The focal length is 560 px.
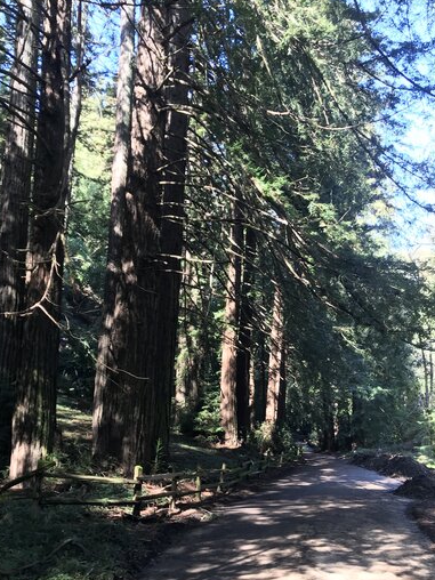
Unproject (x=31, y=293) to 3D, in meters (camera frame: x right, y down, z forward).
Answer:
(-3.02, 0.07, 9.21)

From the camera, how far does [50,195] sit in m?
9.29

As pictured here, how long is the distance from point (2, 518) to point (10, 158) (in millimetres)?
7054

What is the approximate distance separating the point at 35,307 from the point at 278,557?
517 cm

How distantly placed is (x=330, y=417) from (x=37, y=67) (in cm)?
3252

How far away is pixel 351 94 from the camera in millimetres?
16105

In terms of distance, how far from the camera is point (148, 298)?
414 inches

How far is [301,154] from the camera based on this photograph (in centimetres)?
1065

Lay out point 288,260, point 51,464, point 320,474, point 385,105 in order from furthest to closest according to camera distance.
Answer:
point 320,474, point 385,105, point 288,260, point 51,464

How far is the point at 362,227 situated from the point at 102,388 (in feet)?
76.5

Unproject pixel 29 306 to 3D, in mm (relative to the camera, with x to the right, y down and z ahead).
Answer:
(-3042, 270, 9148)

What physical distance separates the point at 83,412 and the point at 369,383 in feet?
56.7

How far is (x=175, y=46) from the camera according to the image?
11.6 meters

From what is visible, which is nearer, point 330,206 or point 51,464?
point 51,464

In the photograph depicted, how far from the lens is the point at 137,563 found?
6586 millimetres

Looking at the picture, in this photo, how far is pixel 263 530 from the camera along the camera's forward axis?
853 centimetres

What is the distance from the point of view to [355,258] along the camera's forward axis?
13.1 m

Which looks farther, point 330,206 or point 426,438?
point 426,438

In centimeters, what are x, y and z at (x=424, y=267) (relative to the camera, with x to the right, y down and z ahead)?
(494, -53, 1334)

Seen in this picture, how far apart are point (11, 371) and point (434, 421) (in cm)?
3800

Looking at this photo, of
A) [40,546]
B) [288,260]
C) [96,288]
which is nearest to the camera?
[40,546]

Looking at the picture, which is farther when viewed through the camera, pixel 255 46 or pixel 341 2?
pixel 341 2

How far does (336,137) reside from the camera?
14.0m
